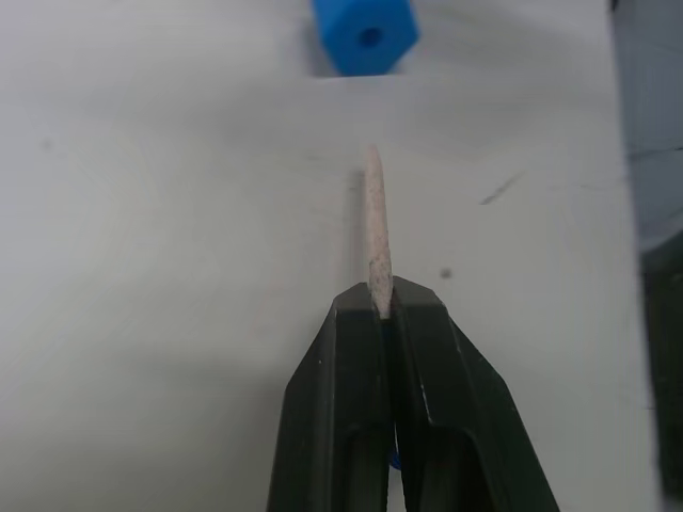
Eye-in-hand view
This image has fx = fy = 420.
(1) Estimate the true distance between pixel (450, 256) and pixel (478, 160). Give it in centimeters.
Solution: 3.4 cm
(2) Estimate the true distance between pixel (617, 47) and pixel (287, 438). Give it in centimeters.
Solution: 18.4 cm
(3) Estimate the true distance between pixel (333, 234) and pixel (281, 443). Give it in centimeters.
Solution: 6.2 cm
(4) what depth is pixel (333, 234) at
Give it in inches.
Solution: 4.4 in from the camera.
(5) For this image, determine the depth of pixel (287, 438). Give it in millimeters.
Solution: Approximately 60 mm.
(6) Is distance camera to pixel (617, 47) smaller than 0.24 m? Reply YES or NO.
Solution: YES
